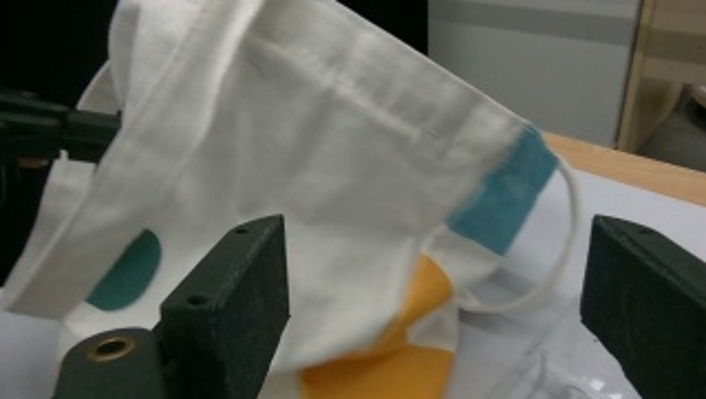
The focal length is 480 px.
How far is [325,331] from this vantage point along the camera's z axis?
210 millimetres

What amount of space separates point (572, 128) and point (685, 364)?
5.350ft

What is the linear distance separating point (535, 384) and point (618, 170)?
30.3 cm

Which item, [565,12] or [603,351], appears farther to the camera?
[565,12]

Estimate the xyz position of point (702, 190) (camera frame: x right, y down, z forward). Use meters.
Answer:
(0.340, -0.009, 0.436)

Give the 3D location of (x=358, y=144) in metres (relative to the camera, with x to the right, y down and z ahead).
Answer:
(0.003, -0.023, 0.205)

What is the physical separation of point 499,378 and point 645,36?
1343 millimetres

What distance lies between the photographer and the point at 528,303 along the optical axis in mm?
335

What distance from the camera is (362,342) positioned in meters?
0.213

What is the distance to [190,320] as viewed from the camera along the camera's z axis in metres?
0.069

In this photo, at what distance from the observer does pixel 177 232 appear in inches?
8.88

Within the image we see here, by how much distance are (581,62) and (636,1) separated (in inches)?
8.72

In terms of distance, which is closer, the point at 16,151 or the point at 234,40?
the point at 234,40

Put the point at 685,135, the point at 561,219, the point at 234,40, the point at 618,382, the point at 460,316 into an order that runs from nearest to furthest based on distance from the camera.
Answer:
the point at 234,40, the point at 618,382, the point at 460,316, the point at 561,219, the point at 685,135

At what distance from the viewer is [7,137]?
0.242m

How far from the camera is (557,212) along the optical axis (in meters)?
0.417

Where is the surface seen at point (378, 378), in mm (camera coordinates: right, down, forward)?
(15, 99, 262)

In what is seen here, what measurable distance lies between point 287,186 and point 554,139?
17.67 inches

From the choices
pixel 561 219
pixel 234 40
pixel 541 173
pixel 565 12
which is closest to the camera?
pixel 234 40

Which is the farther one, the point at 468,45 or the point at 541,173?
the point at 468,45

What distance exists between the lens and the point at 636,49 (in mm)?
1293

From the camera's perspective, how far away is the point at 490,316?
33.1 cm

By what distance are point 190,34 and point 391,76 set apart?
0.266 ft
